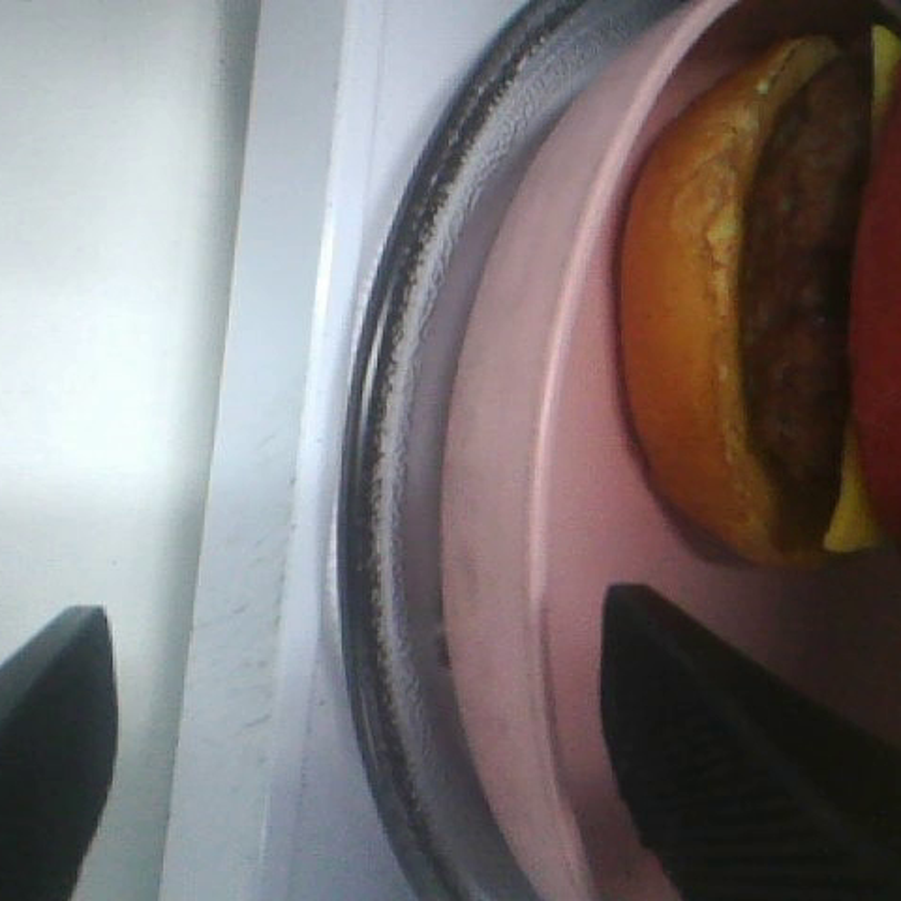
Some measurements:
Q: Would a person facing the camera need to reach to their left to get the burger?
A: yes
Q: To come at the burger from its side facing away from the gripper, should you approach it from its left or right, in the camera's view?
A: right
